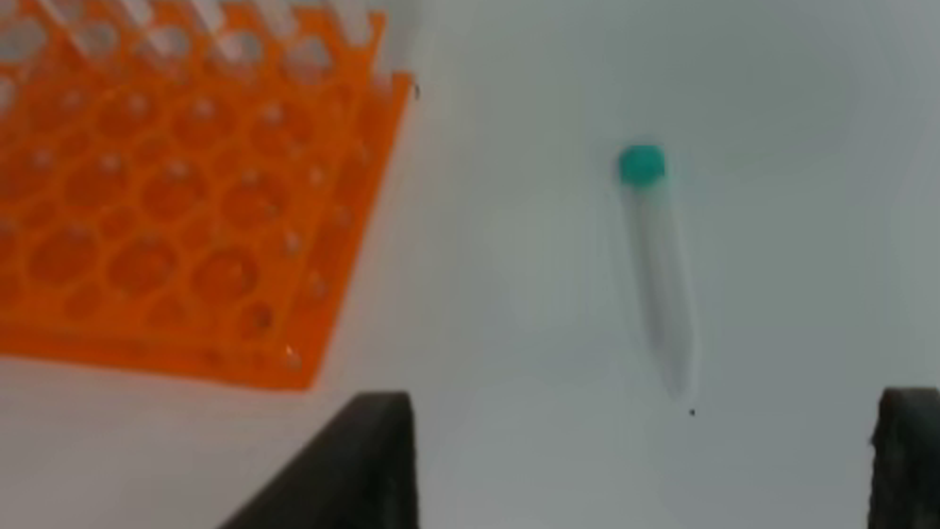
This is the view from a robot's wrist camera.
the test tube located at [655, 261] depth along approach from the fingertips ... 0.35 m
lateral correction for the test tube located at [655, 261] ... right
